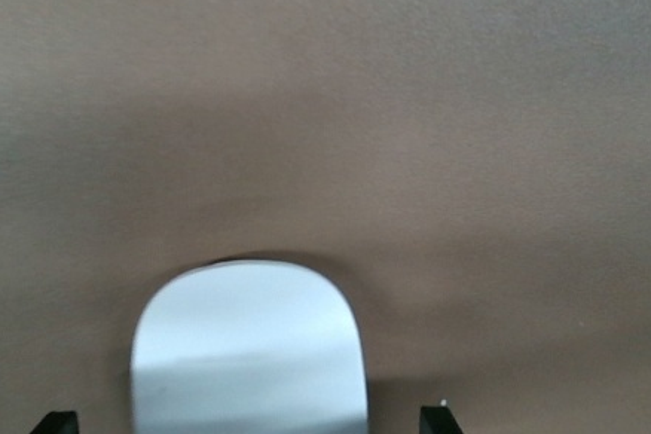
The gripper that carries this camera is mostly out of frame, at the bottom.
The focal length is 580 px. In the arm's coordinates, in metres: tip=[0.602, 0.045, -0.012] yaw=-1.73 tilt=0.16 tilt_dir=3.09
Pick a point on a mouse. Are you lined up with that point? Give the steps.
Mouse: pixel (250, 405)
Going straight down, the gripper lands at: (252, 420)
Error right in the image ≈ 0.001 m
Error up in the image ≈ 0.013 m
Image right, in the arm's axes = (cos(yaw), sin(yaw)) = (cos(-1.73), sin(-1.73)) = (-0.159, -0.987)
Image up, in the arm's axes = (-sin(yaw), cos(yaw)) = (0.987, -0.159)
Move = error right × image right + error up × image up = 0.001 × (-0.159, -0.987) + 0.013 × (0.987, -0.159) = (0.013, -0.003) m
Target = tip + move = (0.602, 0.045) + (0.013, -0.003) = (0.615, 0.042) m
Length of the move = √(0.013² + (-0.003)²) = 0.013 m
Lined up (within 0.02 m)? 0.013 < 0.02, so yes
